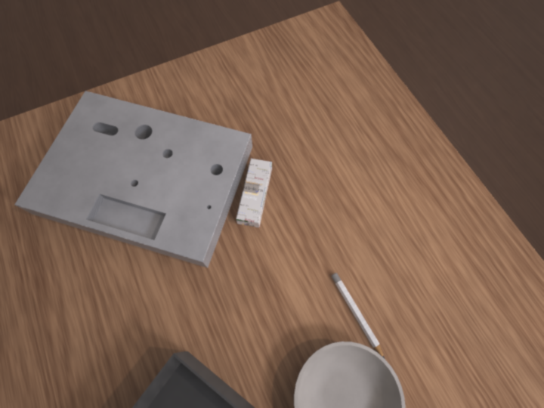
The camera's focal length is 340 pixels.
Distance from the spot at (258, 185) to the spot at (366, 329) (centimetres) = 18.8
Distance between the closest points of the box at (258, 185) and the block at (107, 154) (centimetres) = 0.7
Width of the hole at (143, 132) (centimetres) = 2.0
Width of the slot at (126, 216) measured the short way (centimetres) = 3.1
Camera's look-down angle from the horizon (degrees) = 68
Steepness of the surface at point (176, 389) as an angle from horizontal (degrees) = 0
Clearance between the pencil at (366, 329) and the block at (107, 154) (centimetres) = 13.0
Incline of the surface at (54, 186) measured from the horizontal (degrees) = 0
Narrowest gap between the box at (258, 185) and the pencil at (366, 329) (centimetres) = 9.5
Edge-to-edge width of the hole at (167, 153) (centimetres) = 1.2
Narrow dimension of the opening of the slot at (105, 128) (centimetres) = 1.3
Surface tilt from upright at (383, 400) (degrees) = 42
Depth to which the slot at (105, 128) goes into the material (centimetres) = 2.3
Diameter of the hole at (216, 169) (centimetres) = 1.4
